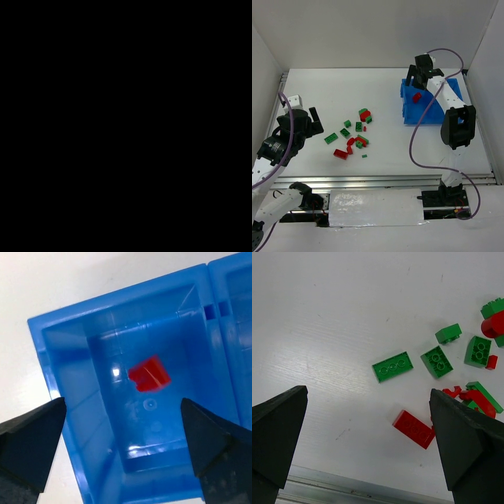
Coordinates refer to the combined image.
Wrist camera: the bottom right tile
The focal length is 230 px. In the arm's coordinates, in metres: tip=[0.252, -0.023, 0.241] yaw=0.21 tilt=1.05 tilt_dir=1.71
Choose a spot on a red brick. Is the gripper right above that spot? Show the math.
Red brick: at (413, 429)
Spot straight below the gripper: (355, 400)
Offset right in the picture ≈ 0.093 m
Offset up in the picture ≈ -0.045 m
Picture right, in the arm's axes = (cos(yaw), sin(yaw)) = (cos(0.21), sin(0.21)) = (0.978, 0.208)
Picture up, in the arm's axes = (-sin(yaw), cos(yaw)) = (-0.208, 0.978)
Move = offset right × picture right + offset up × picture up = 0.093 × (0.978, 0.208) + (-0.045) × (-0.208, 0.978) = (0.100, -0.025) m
New position = tip + move = (0.252, -0.023) + (0.100, -0.025) = (0.352, -0.048) m
Distance to move = √(0.100² + (-0.025)²) = 0.103 m
Lined up (within 0.02 m)? 0.103 ≥ 0.02, so no
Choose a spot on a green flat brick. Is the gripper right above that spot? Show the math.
Green flat brick: at (392, 366)
Spot straight below the gripper: (355, 400)
Offset right in the picture ≈ 0.059 m
Offset up in the picture ≈ 0.056 m
Picture right, in the arm's axes = (cos(yaw), sin(yaw)) = (cos(0.21), sin(0.21)) = (0.978, 0.208)
Picture up, in the arm's axes = (-sin(yaw), cos(yaw)) = (-0.208, 0.978)
Move = offset right × picture right + offset up × picture up = 0.059 × (0.978, 0.208) + 0.056 × (-0.208, 0.978) = (0.046, 0.067) m
New position = tip + move = (0.252, -0.023) + (0.046, 0.067) = (0.298, 0.044) m
Distance to move = √(0.046² + 0.067²) = 0.081 m
Lined up (within 0.02 m)? 0.081 ≥ 0.02, so no
